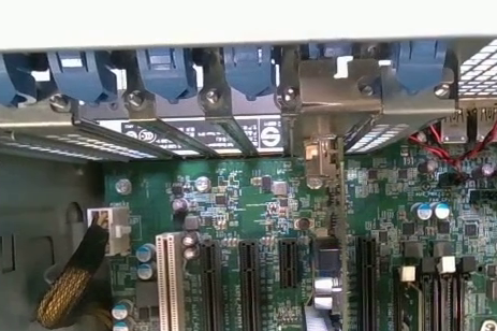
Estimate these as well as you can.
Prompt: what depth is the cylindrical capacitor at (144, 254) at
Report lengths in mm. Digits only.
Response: 214

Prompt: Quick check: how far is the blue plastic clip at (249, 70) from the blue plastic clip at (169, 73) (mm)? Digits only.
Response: 19

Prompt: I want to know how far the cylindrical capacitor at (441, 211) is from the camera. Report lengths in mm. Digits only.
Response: 215

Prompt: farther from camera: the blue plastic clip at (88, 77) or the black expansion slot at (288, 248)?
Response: black expansion slot

